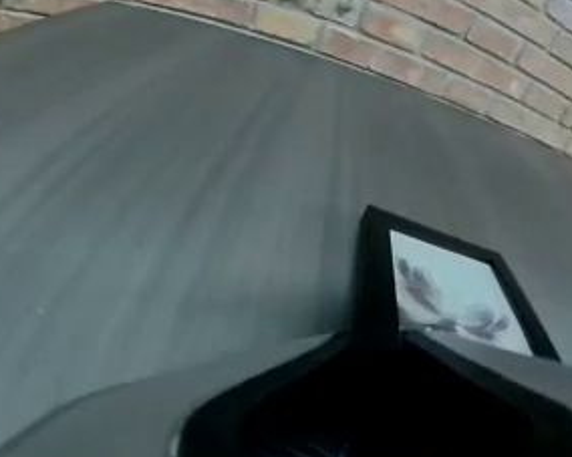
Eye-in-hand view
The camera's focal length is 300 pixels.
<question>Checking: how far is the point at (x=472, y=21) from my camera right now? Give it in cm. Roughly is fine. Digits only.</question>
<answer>39</answer>
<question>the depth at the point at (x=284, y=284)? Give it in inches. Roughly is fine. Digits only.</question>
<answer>7</answer>
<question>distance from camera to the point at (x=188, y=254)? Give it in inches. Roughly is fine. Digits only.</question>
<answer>7</answer>
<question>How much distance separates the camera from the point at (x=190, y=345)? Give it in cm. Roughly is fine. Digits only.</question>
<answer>15</answer>
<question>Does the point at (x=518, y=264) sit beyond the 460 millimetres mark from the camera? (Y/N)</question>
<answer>N</answer>
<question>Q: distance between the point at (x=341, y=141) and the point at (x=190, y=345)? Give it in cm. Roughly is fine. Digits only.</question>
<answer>24</answer>
